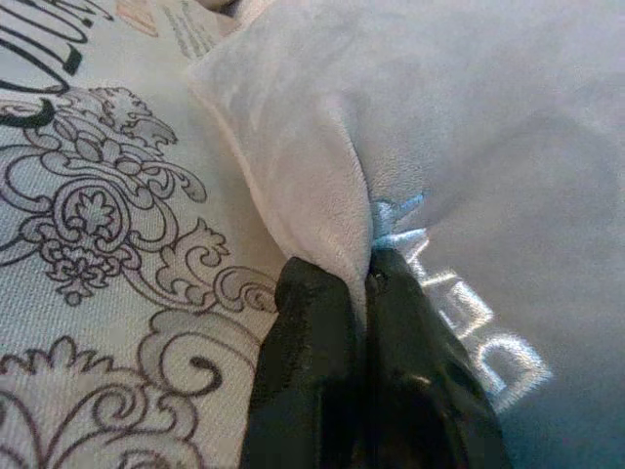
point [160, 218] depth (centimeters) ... 14.0
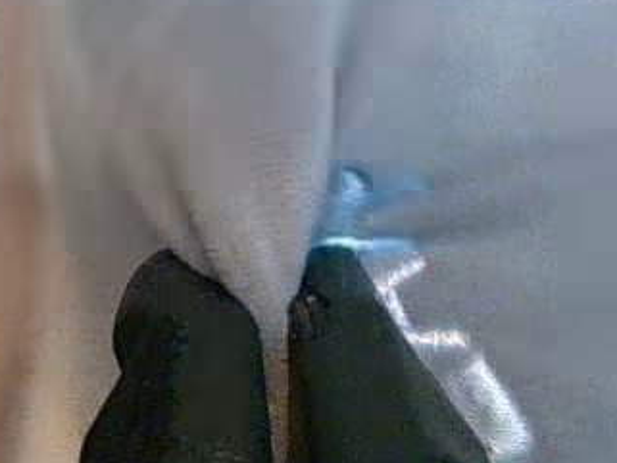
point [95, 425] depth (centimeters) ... 6.7
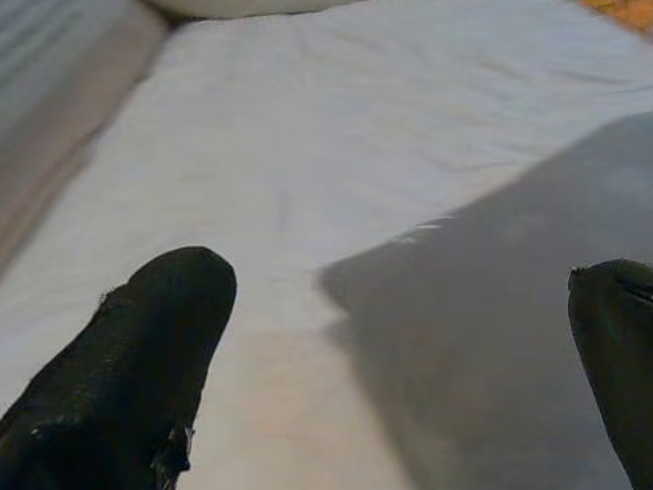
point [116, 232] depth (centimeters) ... 50.1
